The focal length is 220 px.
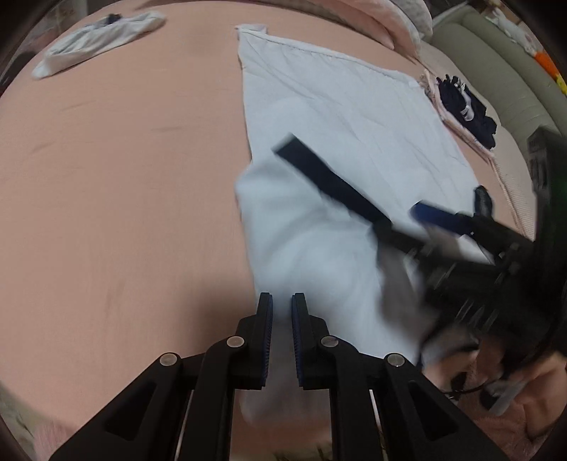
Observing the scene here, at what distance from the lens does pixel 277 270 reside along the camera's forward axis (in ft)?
0.42

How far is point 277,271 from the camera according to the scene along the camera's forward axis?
0.13 meters

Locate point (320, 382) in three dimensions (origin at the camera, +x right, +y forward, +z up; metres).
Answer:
(0.013, 0.061, -0.052)

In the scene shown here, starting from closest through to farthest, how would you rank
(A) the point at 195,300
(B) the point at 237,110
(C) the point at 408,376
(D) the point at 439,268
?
(C) the point at 408,376
(D) the point at 439,268
(A) the point at 195,300
(B) the point at 237,110

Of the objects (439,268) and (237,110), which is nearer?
(439,268)

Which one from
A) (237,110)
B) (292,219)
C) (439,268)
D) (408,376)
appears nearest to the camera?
(408,376)

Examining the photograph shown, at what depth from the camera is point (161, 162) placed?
0.14m

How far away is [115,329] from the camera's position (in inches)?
3.77

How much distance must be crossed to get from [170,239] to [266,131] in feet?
0.38

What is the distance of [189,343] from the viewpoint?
10.8cm

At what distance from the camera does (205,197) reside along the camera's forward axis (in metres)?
0.14

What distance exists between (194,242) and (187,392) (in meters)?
0.09

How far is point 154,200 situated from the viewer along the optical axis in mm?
130

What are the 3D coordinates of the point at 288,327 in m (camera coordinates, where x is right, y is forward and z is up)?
(0.003, 0.119, -0.056)

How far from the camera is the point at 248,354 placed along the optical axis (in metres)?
0.07

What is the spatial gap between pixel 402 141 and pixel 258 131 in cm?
17.9

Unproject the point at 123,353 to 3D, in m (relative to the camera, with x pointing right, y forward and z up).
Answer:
(-0.100, 0.092, -0.075)

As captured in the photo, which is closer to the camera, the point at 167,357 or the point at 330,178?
the point at 167,357

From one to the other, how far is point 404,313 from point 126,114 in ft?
0.98

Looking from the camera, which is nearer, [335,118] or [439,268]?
[439,268]

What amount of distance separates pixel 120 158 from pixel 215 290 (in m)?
0.13

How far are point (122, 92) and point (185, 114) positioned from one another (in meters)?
0.10

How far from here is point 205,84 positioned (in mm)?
180
